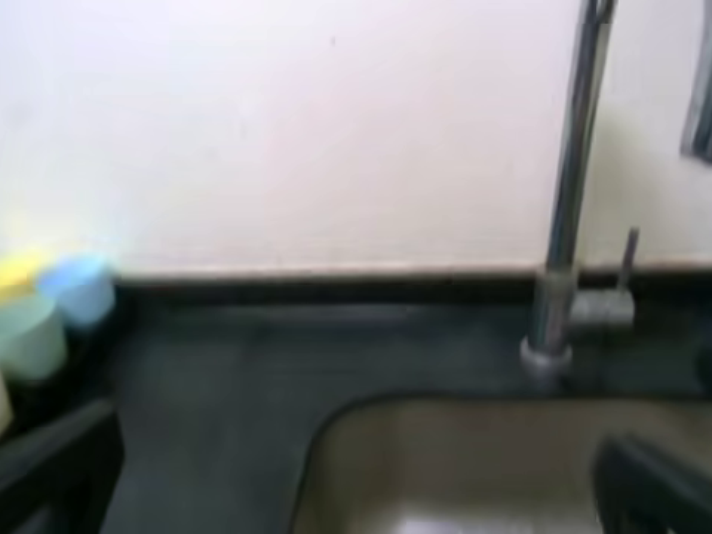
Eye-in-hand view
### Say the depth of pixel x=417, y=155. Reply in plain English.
Depth: 478 mm.

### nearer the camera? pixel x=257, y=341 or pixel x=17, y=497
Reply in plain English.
Pixel x=17, y=497.

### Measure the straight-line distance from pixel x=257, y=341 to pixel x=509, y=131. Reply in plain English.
My estimate is 319 mm.

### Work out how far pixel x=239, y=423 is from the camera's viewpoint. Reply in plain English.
403 mm from the camera.

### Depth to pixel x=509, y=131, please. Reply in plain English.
I'd estimate 457 mm.

